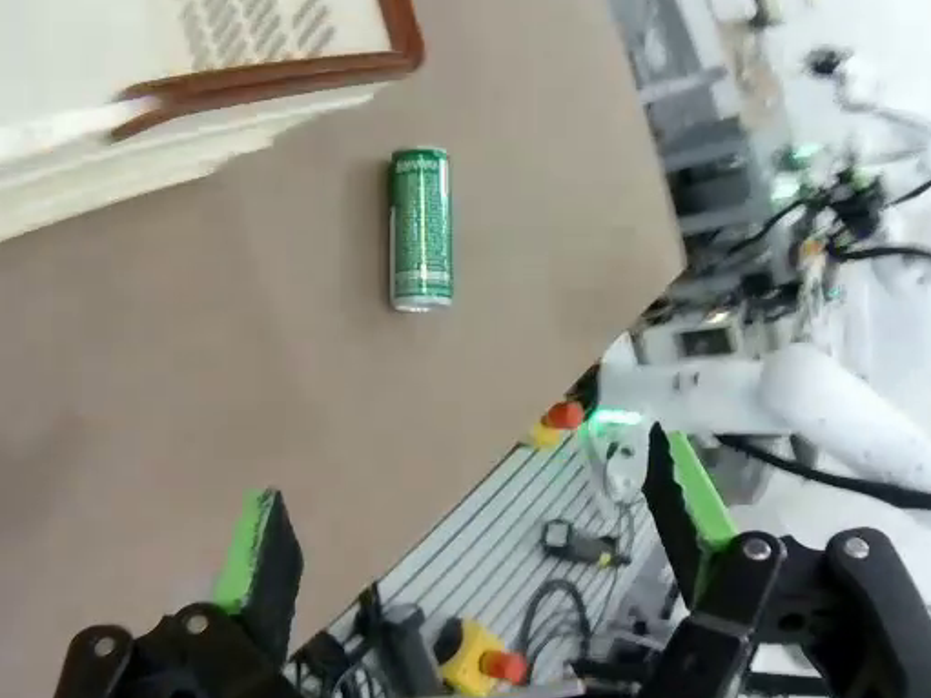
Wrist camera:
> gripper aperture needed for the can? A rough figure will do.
Maybe 5cm.
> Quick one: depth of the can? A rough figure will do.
Somewhere near 53cm.
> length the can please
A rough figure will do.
That's around 13cm.
